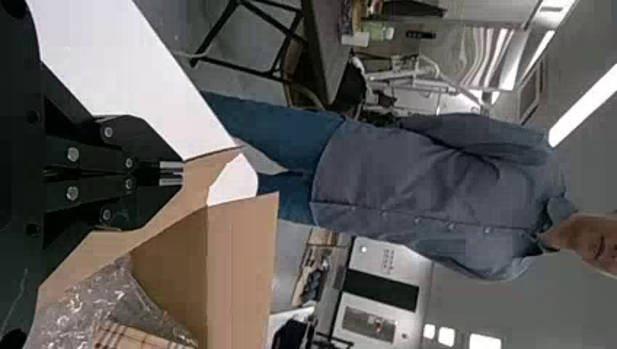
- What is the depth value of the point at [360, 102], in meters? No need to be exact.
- 1.89 m
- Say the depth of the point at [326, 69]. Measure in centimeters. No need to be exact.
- 112 cm
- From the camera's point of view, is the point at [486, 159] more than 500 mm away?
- yes
